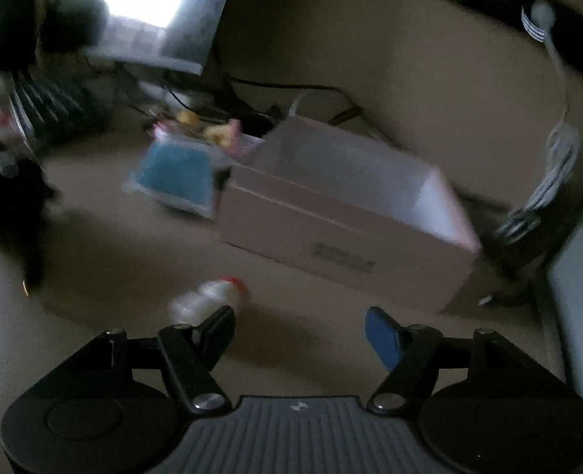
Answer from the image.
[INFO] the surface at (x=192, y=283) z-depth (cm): 19.9
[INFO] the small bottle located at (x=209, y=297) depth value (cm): 15.5
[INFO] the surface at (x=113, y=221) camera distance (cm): 22.5
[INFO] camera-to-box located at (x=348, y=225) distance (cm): 20.4
